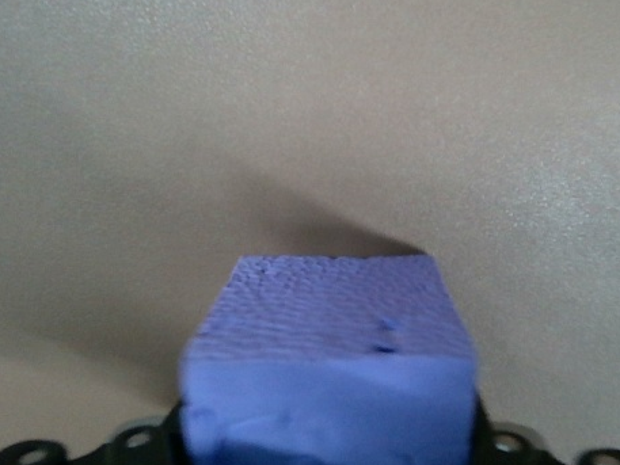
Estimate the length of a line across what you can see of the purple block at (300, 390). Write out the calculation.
Physical size: about 5.7 cm
Opposite edges: (182, 391), (475, 389)
Size in the image = sqrt((475 - 182)^2 + (391 - 389)^2) = 293 px
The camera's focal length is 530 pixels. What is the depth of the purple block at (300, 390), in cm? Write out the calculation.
Depth = focal length * physical size / size in the image = 530 * 5.7 / 293 = 10.3 cm
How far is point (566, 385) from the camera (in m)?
0.18
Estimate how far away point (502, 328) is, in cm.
17.3
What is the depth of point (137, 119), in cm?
14.9
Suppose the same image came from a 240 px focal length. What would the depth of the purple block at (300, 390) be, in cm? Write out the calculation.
Depth = focal length * physical size / size in the image = 240 * 5.7 / 293 = 4.7 cm
